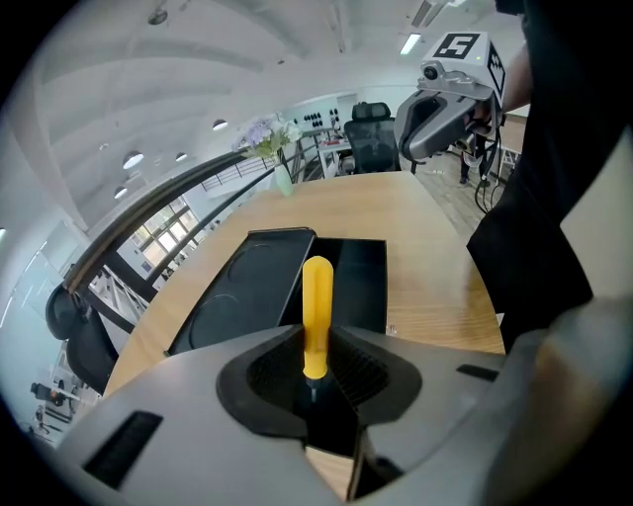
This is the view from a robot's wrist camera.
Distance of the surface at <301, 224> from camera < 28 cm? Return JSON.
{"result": false}
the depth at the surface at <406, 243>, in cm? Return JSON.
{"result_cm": 27.3}
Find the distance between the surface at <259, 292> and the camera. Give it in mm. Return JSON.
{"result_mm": 185}
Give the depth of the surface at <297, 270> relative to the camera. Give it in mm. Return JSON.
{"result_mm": 199}
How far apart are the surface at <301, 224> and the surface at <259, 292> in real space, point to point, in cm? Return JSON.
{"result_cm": 26.4}
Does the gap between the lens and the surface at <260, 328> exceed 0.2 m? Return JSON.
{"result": false}
